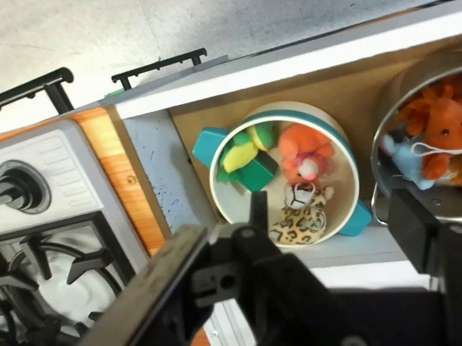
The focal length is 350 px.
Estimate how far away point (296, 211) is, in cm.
32.6
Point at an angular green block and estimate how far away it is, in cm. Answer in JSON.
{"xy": [257, 173], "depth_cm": 32.7}
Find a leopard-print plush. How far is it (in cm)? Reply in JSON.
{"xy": [300, 228], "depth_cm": 31.3}
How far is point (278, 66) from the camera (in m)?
0.245
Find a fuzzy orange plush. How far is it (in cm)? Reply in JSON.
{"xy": [304, 145], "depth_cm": 30.2}
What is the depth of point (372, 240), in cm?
30.0
